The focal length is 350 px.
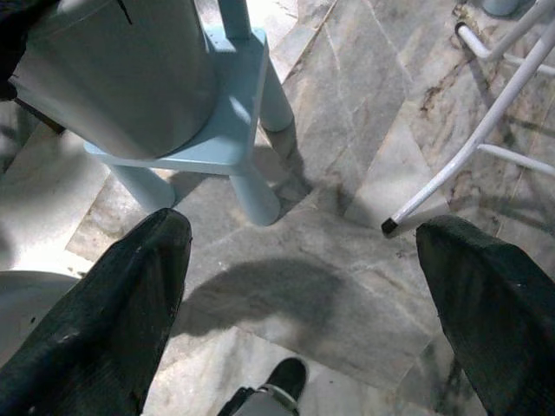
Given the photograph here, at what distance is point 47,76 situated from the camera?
344mm

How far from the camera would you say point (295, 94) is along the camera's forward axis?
896mm

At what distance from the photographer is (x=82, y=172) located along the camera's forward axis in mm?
906

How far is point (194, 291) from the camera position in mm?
780

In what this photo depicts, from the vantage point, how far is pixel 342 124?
0.859 m

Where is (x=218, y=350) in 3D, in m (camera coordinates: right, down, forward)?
(-0.125, 0.303, 0.736)

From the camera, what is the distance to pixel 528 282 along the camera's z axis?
0.207ft

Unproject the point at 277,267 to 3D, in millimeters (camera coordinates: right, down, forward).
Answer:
(-2, 134, 776)

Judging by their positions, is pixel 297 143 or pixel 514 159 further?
pixel 297 143

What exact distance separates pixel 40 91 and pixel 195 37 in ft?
0.656

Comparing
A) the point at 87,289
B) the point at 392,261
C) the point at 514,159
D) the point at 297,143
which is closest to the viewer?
the point at 87,289

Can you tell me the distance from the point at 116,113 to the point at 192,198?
41.4cm

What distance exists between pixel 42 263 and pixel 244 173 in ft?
1.969

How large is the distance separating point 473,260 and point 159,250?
0.066 meters

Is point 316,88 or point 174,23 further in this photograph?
point 316,88

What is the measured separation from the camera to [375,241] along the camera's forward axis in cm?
76.9

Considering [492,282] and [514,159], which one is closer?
[492,282]

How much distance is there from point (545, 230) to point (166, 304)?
2.881 feet

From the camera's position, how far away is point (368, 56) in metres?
0.905

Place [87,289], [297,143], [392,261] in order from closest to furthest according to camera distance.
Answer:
[87,289] → [392,261] → [297,143]

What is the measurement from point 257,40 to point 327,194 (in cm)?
36.3

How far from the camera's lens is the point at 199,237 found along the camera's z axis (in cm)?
81.5

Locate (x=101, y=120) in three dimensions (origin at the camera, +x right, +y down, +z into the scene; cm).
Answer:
(-22.7, -11.0, 44.7)
